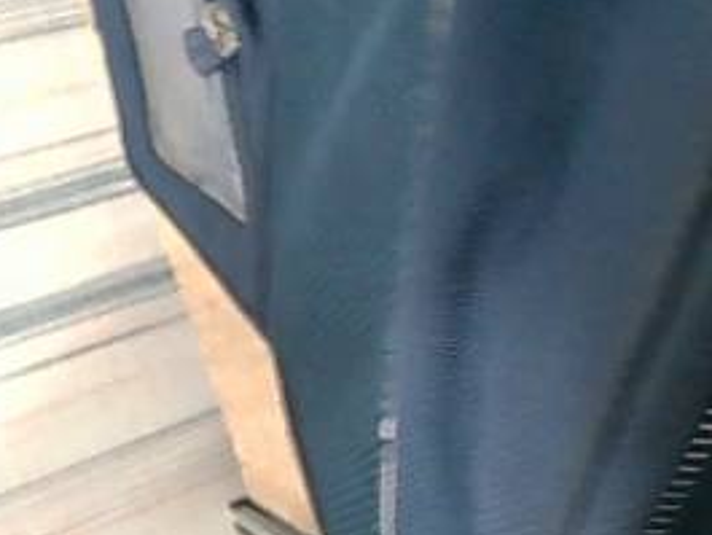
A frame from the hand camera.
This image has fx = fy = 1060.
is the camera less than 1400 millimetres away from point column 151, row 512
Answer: yes
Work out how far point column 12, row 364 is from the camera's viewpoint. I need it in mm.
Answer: Roughly 720 millimetres from the viewpoint.
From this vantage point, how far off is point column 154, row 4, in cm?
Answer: Maybe 33.4 centimetres.
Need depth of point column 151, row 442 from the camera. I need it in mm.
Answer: 761 millimetres from the camera.
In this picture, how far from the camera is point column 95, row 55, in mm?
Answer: It's roughly 737 millimetres from the lens.
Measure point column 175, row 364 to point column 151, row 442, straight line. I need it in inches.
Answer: My estimate is 2.3 inches.
